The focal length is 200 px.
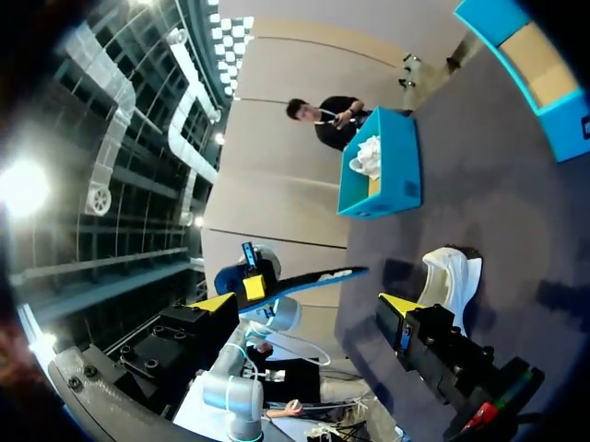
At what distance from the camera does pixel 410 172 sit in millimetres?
479

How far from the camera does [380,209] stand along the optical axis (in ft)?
1.99

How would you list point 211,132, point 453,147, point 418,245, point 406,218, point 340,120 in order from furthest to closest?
1. point 211,132
2. point 340,120
3. point 406,218
4. point 418,245
5. point 453,147

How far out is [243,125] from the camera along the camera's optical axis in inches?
69.03

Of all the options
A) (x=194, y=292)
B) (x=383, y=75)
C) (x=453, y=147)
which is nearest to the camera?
(x=453, y=147)

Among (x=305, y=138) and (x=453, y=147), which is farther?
(x=305, y=138)

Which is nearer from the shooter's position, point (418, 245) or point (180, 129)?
point (418, 245)

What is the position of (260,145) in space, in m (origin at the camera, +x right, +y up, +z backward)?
(-0.491, 0.831, -1.842)

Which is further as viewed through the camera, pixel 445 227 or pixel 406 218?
pixel 406 218

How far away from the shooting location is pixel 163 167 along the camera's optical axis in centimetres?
390.5

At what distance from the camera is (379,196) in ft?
1.55

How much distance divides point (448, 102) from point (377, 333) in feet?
2.49

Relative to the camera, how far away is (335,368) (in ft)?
3.36

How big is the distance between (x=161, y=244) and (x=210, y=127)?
3.79 meters

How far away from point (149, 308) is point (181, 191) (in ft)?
11.49

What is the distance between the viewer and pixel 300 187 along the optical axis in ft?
6.39

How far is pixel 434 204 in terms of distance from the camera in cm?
42.1

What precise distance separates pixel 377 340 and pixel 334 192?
1621 millimetres

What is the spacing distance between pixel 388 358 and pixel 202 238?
5.844 feet

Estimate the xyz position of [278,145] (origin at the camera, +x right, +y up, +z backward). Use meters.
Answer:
(-0.300, 0.837, -1.858)

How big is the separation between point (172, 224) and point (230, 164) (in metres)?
4.42

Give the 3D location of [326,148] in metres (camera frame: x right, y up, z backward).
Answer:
(0.194, 0.809, -1.902)

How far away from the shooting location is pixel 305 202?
1.91 metres
